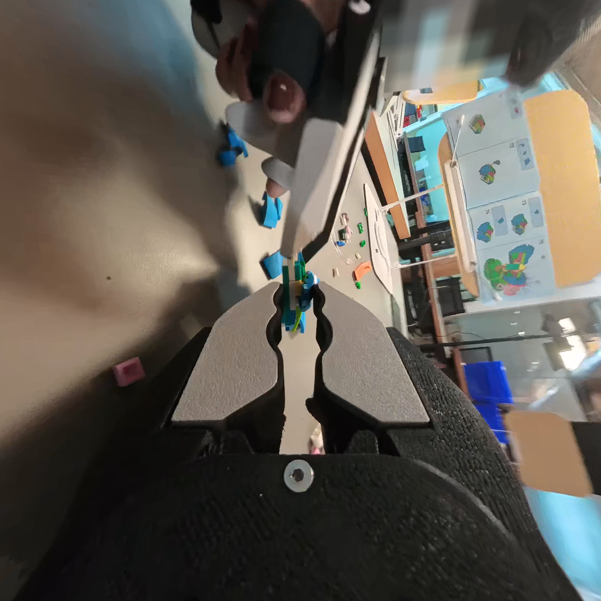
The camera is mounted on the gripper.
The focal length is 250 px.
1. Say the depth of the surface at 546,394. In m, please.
3.01m
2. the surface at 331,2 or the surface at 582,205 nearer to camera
the surface at 331,2
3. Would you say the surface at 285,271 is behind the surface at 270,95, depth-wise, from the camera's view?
yes
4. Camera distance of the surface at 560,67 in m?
4.36m
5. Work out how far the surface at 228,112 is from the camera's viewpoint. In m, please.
0.11m
